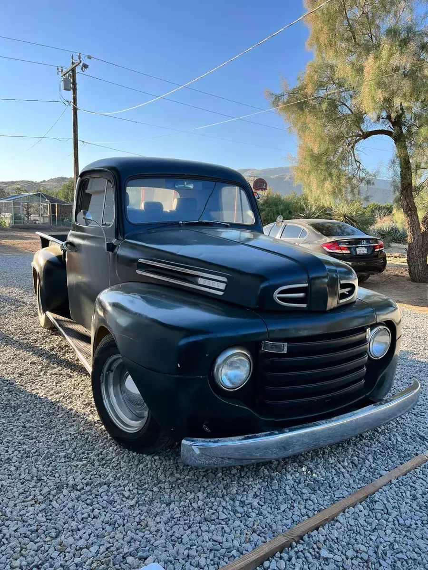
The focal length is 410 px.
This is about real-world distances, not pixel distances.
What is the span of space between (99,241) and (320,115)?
1110 centimetres

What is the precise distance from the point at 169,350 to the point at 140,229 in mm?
1537

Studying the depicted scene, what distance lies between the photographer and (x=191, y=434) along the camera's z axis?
217 centimetres

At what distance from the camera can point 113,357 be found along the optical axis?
2.66 metres

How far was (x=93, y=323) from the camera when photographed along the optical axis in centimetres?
289

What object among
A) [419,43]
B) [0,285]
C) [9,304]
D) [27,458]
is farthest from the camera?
[419,43]

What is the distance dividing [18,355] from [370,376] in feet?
11.9

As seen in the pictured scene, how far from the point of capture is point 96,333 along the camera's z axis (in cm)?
290

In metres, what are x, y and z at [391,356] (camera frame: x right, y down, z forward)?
(1.27, 0.51, 2.95)

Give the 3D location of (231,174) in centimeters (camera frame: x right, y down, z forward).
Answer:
(17, -109, 404)

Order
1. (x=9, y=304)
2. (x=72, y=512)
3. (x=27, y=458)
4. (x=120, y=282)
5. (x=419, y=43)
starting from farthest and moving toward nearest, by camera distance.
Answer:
1. (x=419, y=43)
2. (x=9, y=304)
3. (x=120, y=282)
4. (x=27, y=458)
5. (x=72, y=512)

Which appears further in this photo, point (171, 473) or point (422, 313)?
point (422, 313)

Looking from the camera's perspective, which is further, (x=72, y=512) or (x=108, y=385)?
(x=108, y=385)

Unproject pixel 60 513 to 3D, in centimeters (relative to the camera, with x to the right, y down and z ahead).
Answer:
(-81, 120, 217)

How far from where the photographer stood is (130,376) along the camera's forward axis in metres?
2.53

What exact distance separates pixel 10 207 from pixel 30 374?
35.0m

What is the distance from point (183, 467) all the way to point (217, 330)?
3.51ft

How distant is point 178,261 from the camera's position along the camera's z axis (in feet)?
9.12

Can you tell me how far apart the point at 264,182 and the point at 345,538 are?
20.6 m

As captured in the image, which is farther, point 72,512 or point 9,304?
point 9,304

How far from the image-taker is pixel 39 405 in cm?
336

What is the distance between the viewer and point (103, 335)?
2891mm

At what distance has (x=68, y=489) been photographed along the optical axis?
236 centimetres
